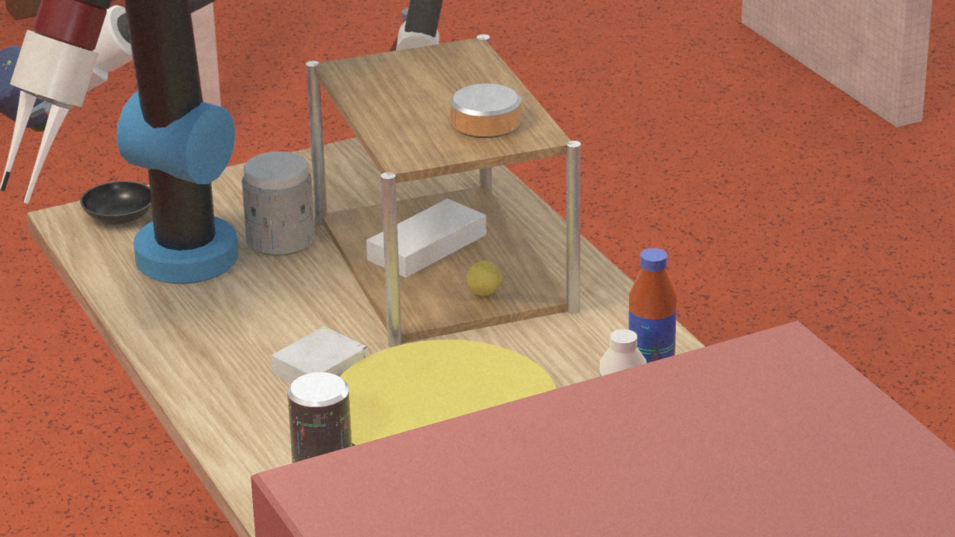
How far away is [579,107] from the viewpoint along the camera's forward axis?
4864mm

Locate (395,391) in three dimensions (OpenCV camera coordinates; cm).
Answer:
(-9.5, 14.3, 276.9)

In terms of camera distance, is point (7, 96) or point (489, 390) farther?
point (7, 96)

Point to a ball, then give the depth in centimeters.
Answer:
(483, 278), 291.4 centimeters

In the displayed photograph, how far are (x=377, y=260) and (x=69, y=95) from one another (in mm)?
493

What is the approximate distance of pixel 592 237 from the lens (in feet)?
14.40

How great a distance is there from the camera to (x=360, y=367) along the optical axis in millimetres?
2798

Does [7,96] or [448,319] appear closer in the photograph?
[448,319]

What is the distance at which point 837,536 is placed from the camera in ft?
5.57

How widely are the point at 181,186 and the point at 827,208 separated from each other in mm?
1821

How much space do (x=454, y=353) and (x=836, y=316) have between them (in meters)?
1.45

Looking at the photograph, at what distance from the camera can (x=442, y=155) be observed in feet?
9.18

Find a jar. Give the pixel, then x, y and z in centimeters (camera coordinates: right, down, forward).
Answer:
(278,203), at (-25.1, -8.1, 301.8)

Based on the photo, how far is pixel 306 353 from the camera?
110.34 inches

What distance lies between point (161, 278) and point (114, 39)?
342 mm

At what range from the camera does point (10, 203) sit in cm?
454.3

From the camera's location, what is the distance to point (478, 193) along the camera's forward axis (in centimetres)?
317.6

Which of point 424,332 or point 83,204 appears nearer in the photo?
point 424,332

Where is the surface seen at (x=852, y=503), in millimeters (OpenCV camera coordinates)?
(271, 170, 1730)
